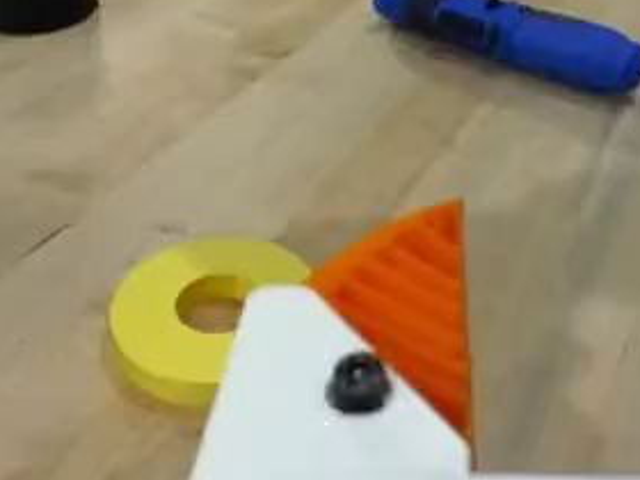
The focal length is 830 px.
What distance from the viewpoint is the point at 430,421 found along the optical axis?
12.7 centimetres

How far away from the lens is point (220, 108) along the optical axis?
531 mm

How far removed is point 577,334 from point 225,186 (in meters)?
0.21

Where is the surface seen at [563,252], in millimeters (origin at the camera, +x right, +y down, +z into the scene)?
(129, 7, 431)

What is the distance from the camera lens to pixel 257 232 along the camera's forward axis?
0.44m

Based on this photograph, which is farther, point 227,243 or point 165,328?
point 227,243

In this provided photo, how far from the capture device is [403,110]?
1.760ft

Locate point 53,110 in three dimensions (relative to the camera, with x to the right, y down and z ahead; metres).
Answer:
(-0.154, -0.077, 0.522)

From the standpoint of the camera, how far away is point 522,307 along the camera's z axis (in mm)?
400

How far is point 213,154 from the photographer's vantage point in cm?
49.3

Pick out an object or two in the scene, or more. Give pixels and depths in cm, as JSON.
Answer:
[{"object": "screwdriver", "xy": [506, 30], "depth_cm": 56.4}]

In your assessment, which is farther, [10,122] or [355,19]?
[355,19]

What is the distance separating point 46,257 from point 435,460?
336mm

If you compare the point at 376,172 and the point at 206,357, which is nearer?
the point at 206,357

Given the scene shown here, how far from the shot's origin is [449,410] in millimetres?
136

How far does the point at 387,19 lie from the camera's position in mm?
626

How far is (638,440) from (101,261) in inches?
10.25
